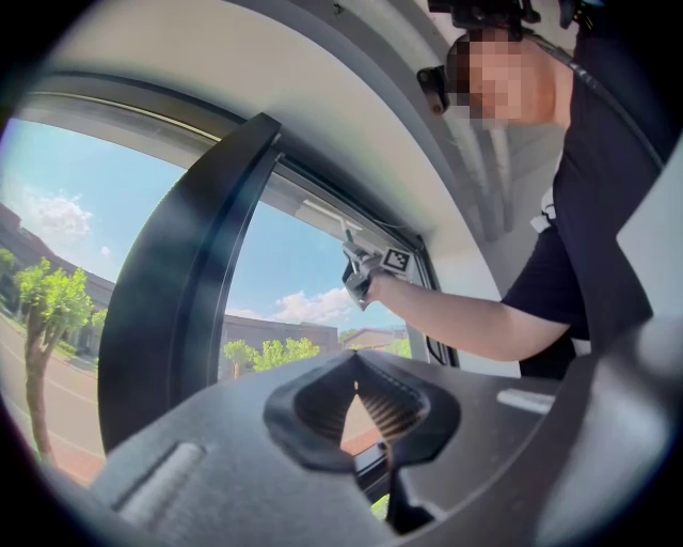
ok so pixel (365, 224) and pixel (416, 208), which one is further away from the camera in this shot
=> Pixel (416, 208) is further.
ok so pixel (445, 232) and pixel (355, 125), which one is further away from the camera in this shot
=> Pixel (445, 232) is further.
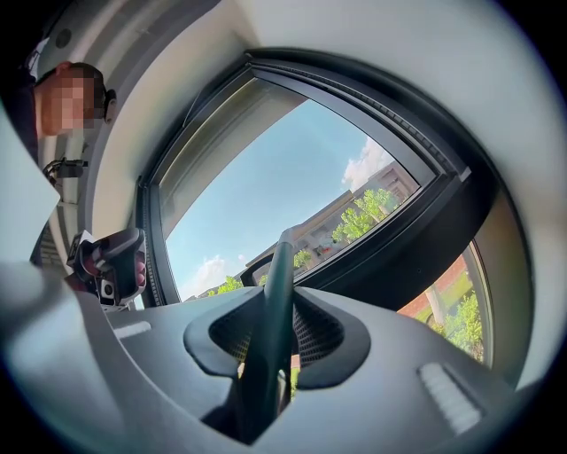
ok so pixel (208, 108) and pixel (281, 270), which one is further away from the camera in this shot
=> Pixel (208, 108) is further.
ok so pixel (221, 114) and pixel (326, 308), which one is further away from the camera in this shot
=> Pixel (221, 114) is further.
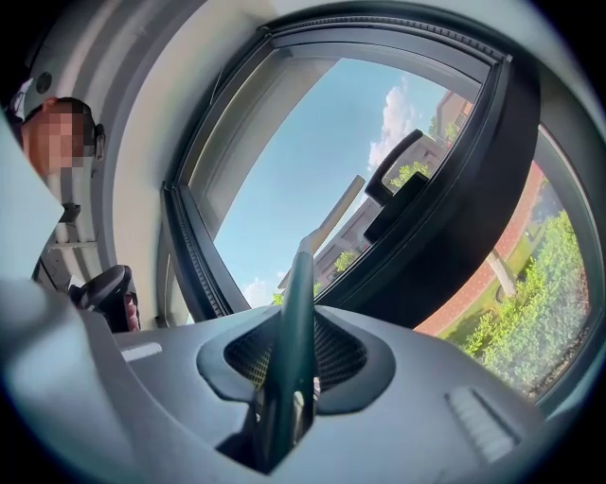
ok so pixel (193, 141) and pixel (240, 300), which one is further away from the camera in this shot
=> Pixel (193, 141) is further.
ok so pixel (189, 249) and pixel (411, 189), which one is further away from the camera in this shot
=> Pixel (189, 249) is further.
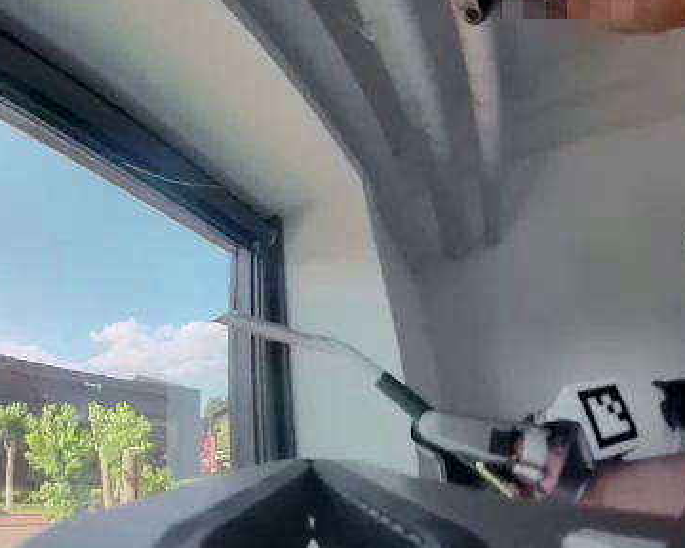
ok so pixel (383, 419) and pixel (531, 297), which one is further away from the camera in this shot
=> Pixel (531, 297) is further.
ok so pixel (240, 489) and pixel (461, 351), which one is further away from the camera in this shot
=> Pixel (461, 351) is further.
